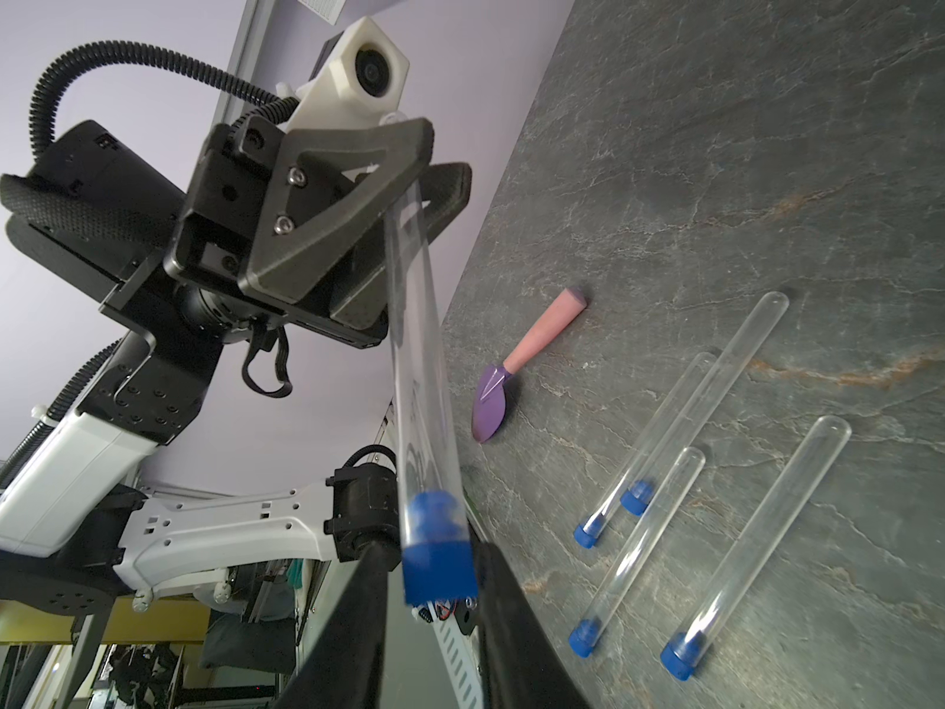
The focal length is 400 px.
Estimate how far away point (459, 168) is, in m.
0.134
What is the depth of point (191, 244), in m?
0.152
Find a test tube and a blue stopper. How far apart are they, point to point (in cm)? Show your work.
Test tube: at (824, 441), depth ≈ 20.4 cm
Blue stopper: at (584, 636), depth ≈ 27.9 cm
Difference in the image plane ≈ 17.2 cm
Depth difference = 27.9 − 20.4 = 7.5 cm
Total distance = √(difference in the image plane² + depth difference²) = √(17.2² + 7.5²) = 18.8 cm
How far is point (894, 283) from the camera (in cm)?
20.0
